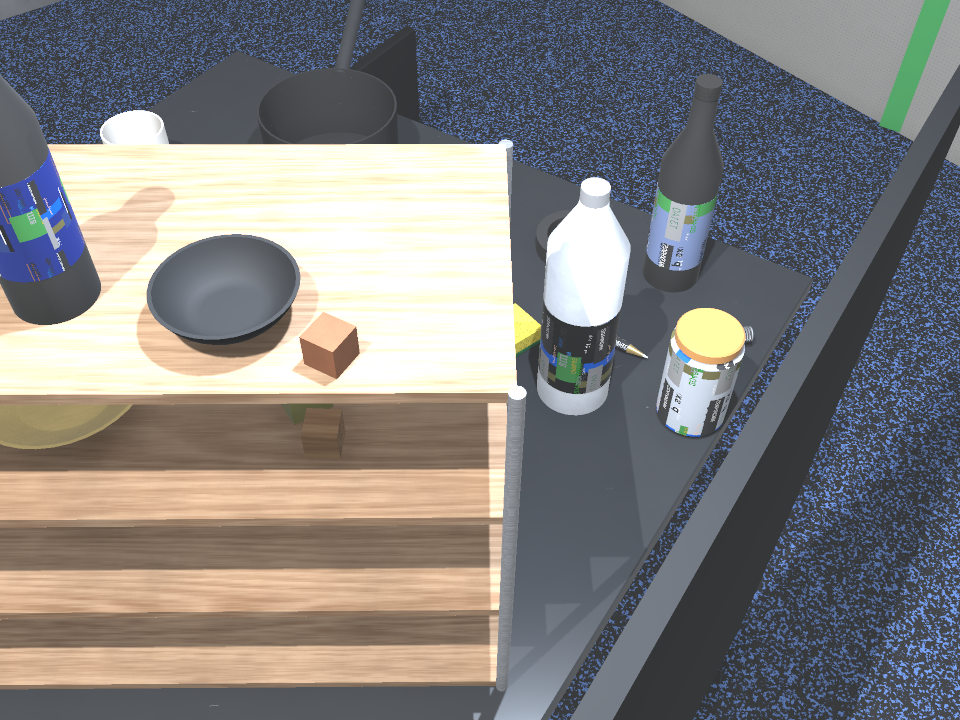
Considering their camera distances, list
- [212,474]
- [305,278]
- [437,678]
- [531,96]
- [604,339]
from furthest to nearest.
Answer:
[531,96] → [604,339] → [437,678] → [212,474] → [305,278]

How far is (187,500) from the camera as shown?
0.746 m

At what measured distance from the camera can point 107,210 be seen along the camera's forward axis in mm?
746

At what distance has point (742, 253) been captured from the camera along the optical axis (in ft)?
4.531

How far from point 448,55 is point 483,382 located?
119.29 inches

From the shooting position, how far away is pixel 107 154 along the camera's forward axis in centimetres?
79.2

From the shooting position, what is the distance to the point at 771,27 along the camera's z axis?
336.9cm

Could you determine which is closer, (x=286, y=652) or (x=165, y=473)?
(x=165, y=473)

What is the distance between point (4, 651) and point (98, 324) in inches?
19.09

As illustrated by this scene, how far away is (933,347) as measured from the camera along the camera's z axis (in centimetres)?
254.5

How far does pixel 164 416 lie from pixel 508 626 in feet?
1.122

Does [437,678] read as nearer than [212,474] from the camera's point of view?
No

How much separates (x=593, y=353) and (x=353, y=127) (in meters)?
0.658

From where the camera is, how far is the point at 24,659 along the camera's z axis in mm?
967

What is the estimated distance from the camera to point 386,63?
8.253 ft

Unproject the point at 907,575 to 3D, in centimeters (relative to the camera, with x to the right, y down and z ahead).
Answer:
(91.3, 46.0, 210.4)

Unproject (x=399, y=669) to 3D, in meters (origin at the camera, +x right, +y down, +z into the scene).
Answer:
(-0.079, 0.302, 0.962)

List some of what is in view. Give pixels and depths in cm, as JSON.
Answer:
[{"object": "jar", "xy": [700, 371], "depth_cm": 107.5}]
